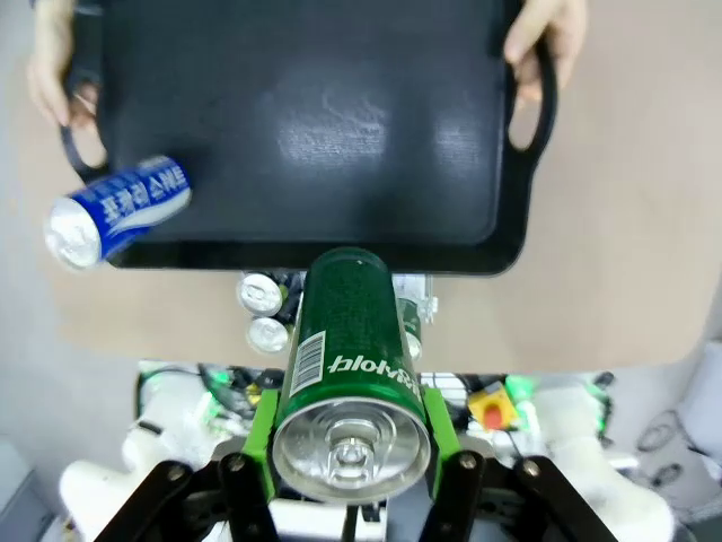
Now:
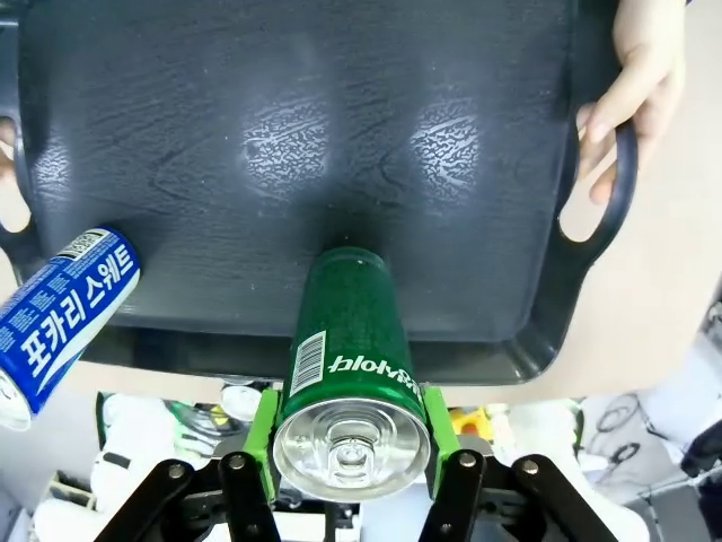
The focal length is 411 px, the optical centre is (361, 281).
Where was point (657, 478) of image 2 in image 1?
[697, 501]
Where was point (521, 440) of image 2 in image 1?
[545, 427]
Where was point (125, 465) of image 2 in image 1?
[159, 432]
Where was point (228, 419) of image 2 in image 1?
[262, 398]
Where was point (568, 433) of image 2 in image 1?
[592, 421]
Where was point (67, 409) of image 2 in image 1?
[109, 415]
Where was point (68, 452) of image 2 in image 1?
[107, 459]
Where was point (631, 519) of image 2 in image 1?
[653, 498]
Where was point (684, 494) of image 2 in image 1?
out of view
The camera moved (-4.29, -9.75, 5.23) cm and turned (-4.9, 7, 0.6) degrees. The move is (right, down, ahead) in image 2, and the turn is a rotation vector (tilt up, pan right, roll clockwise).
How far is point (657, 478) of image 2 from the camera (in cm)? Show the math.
Match in image 1: (697, 501)
Lens distortion: too large to triangulate
Estimated depth ≈ 237.3 cm
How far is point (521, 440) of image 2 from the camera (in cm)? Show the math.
Match in image 1: (545, 427)
Lens distortion: too large to triangulate
Estimated depth ≈ 69.4 cm
